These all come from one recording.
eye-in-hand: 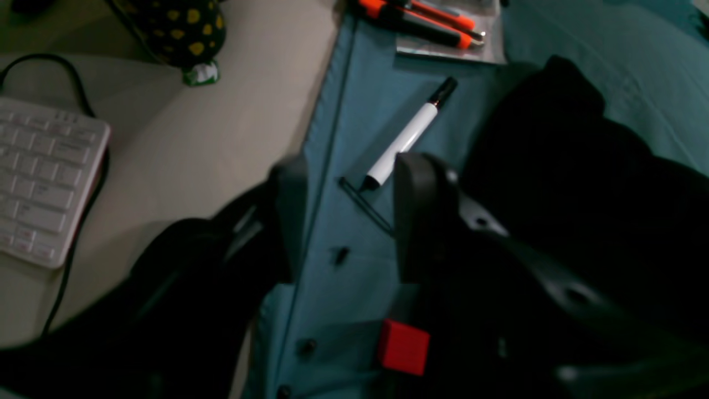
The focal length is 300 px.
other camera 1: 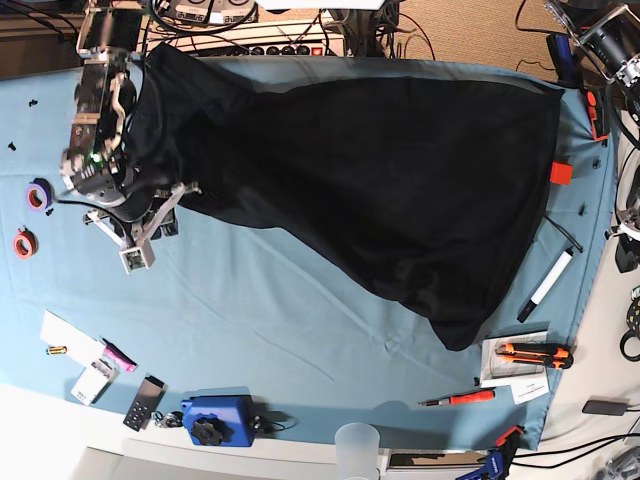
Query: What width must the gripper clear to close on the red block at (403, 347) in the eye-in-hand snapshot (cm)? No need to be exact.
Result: 4 centimeters
